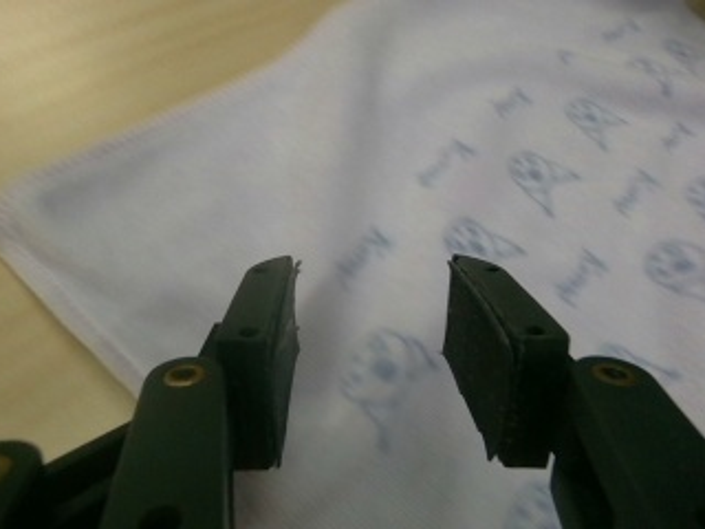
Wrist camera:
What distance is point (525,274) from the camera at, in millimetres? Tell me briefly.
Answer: The camera is separated from point (525,274) by 164 mm.
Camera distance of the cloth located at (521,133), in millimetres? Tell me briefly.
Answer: The cloth located at (521,133) appears at a camera distance of 202 mm.
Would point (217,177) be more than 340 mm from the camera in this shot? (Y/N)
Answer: N
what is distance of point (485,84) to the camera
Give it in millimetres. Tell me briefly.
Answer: Point (485,84) lies at roughly 213 mm from the camera.
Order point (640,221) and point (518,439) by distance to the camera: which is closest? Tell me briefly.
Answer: In the depth comparison of point (640,221) and point (518,439), the closer one is point (518,439).
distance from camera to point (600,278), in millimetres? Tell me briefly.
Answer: Looking through the camera, point (600,278) is about 172 mm away.
